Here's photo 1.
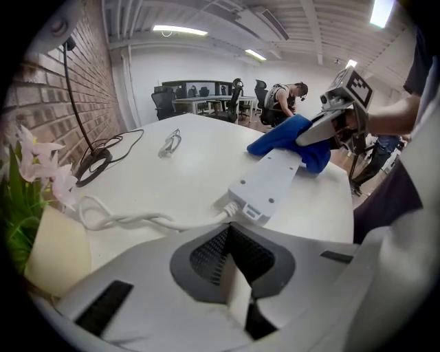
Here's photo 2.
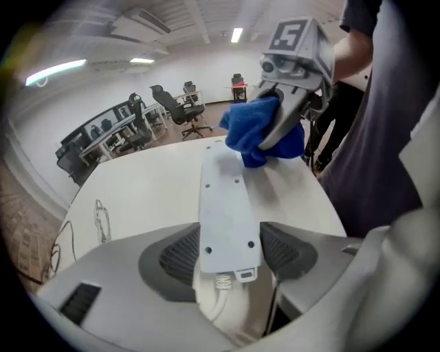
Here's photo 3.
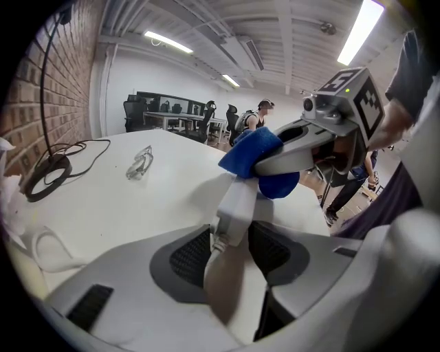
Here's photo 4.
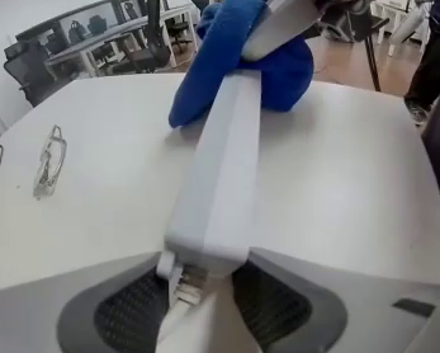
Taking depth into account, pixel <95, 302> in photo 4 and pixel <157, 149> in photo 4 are 160 mm apart.
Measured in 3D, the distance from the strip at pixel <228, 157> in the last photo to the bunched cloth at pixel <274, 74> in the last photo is 108 mm.
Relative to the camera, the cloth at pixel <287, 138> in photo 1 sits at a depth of 170 mm.
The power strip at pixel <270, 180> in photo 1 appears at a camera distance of 132 mm.
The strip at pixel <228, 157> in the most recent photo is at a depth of 109 mm.
